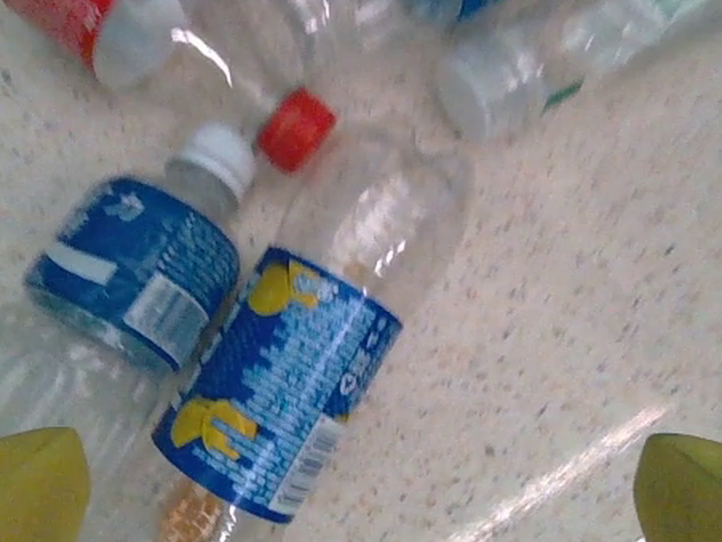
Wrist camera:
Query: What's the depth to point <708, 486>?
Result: 77 millimeters
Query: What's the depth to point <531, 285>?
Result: 271 millimeters
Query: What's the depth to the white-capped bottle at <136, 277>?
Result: 192 millimeters
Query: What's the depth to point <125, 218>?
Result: 198 millimeters
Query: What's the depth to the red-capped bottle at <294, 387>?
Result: 198 millimeters
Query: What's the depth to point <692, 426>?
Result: 274 millimeters
